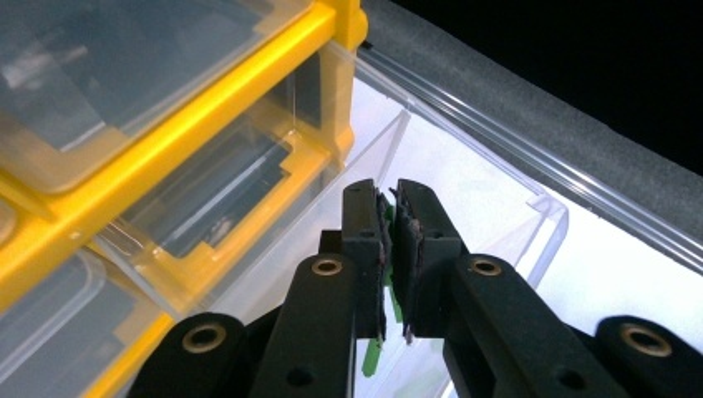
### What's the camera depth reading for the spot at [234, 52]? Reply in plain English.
I'd say 12.2 cm.

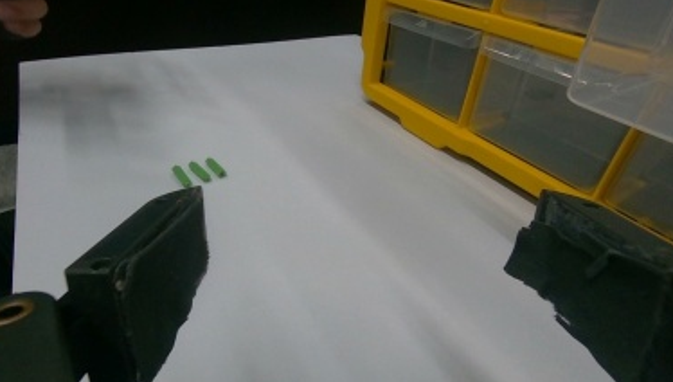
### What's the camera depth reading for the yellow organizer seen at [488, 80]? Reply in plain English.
I'd say 31.6 cm.

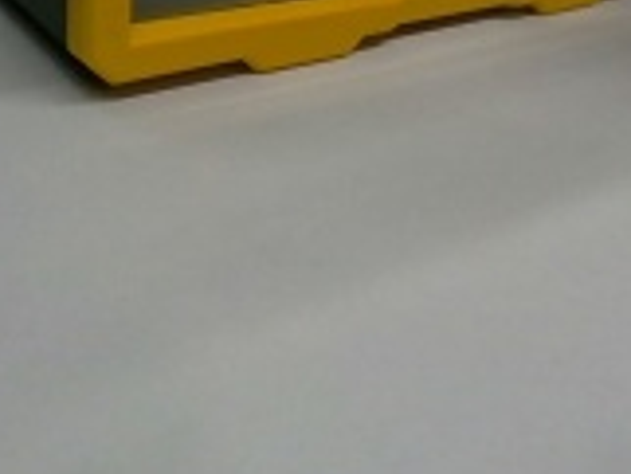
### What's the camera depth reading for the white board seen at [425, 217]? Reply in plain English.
I'd say 28.4 cm.

